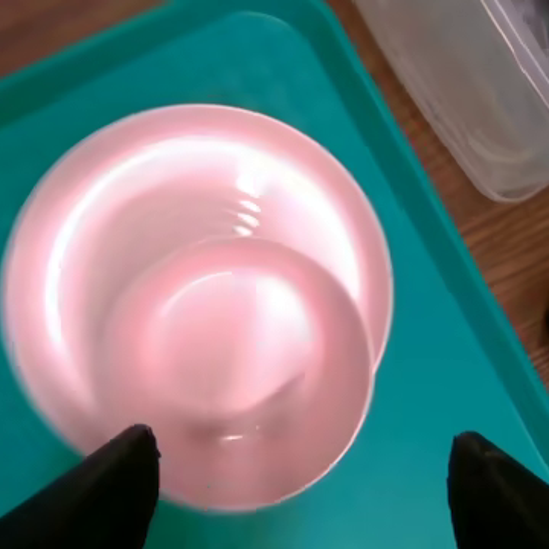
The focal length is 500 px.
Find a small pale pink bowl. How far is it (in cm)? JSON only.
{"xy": [237, 359], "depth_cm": 25.9}
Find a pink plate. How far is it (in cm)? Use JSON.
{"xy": [107, 214], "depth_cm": 24.4}
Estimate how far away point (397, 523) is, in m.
0.279
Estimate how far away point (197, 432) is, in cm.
25.1
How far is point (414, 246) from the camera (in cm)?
28.5
